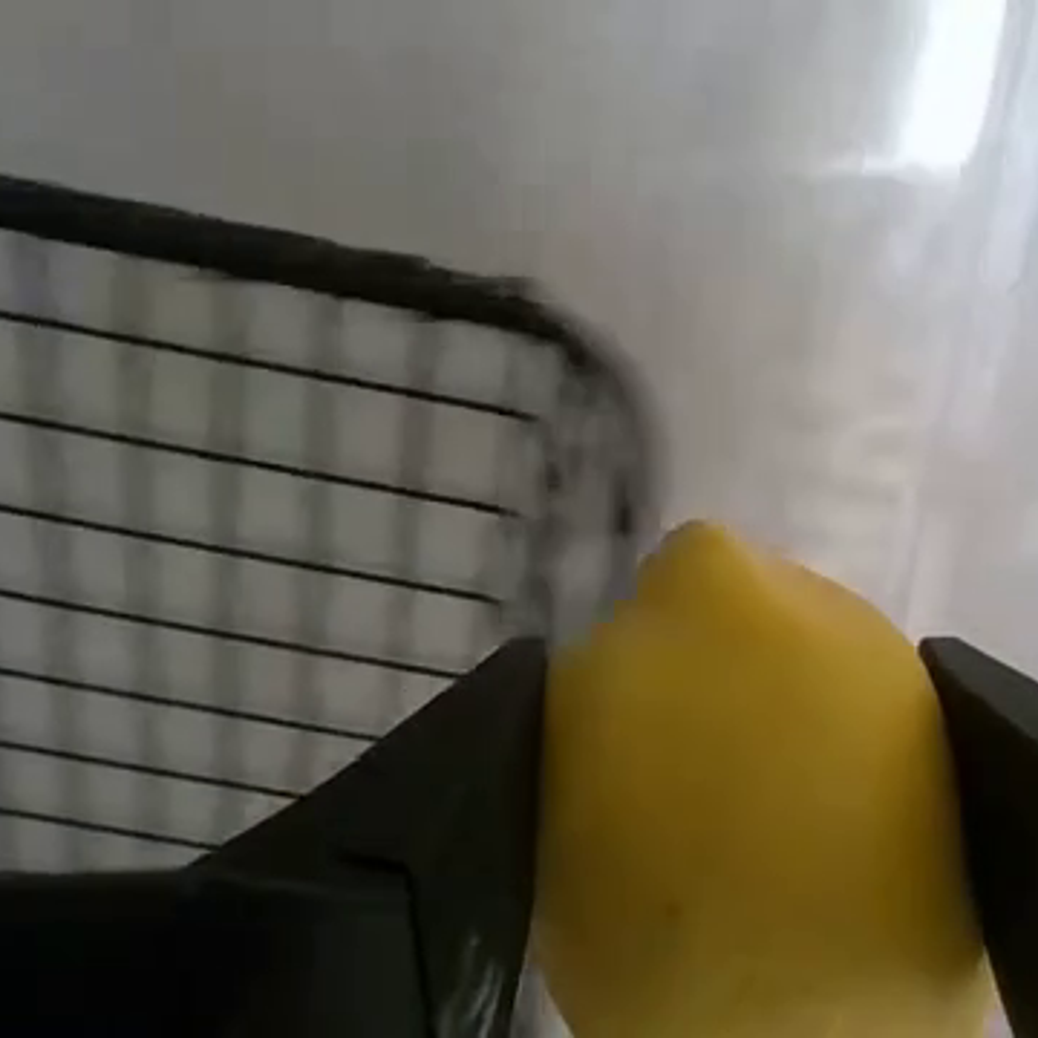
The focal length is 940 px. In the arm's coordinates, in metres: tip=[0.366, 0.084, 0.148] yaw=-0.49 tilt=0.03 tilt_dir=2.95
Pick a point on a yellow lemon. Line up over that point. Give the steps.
Yellow lemon: at (745, 777)
Where the gripper would land: (743, 684)
Error right in the image ≈ -0.001 m
Error up in the image ≈ 0.005 m, ignoring height (the point only appears below the landing spot because of the viewpoint)
Image right, in the arm's axes = (cos(yaw), sin(yaw)) = (cos(-0.49), sin(-0.49)) = (0.882, -0.471)
Image up, in the arm's axes = (-sin(yaw), cos(yaw)) = (0.471, 0.882)
Move = error right · image right + error up · image up = -0.001 · (0.882, -0.471) + 0.005 · (0.471, 0.882) = (0.001, 0.005) m
New position = tip + move = (0.366, 0.084) + (0.001, 0.005) = (0.367, 0.089) m
Length of the move = √(0.001² + 0.005²) = 0.005 m
Lined up before moving (within 0.02 m)? 0.005 < 0.02, so yes
